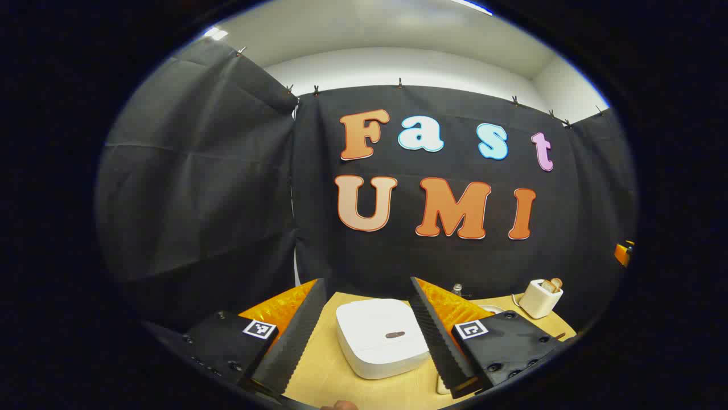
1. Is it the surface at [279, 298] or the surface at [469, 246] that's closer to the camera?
Pretty sure it's the surface at [279, 298].
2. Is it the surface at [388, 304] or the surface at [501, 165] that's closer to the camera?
Pretty sure it's the surface at [388, 304].
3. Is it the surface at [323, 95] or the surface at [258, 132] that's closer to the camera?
Pretty sure it's the surface at [258, 132].
